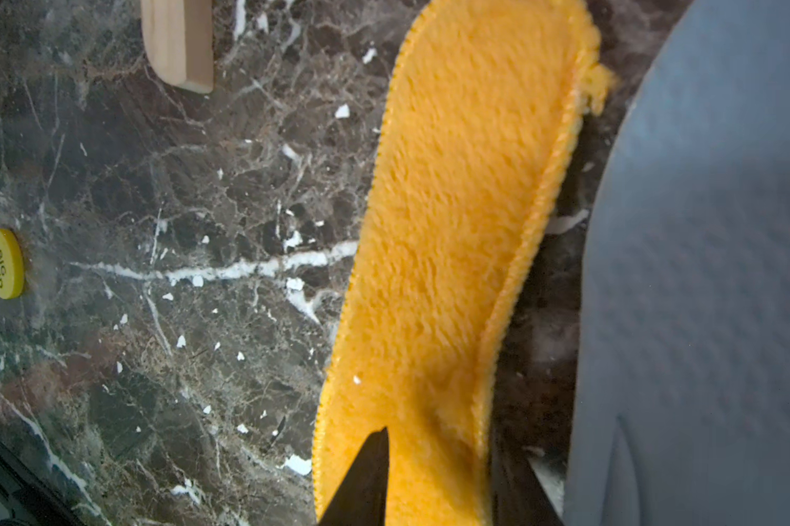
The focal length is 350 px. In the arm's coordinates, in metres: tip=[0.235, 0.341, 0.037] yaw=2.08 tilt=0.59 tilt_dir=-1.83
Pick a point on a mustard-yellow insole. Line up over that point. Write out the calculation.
Mustard-yellow insole: pixel (498, 82)
Spot straight below the gripper: (451, 428)
Gap right in the image ≈ 0.012 m
Gap up in the image ≈ 0.091 m
Image right, in the arm's axes = (cos(yaw), sin(yaw)) = (cos(2.08), sin(2.08)) = (-0.487, 0.873)
Image up, in the arm's axes = (-sin(yaw), cos(yaw)) = (-0.873, -0.487)
Move = gap right × image right + gap up × image up = 0.012 × (-0.487, 0.873) + 0.091 × (-0.873, -0.487) = (-0.085, -0.034) m
Goal = tip + move = (0.235, 0.341) + (-0.085, -0.034) = (0.150, 0.307) m
Distance to move = √((-0.085)² + (-0.034)²) = 0.092 m
Lined up before moving (within 0.02 m)? 0.092 ≥ 0.02, so no
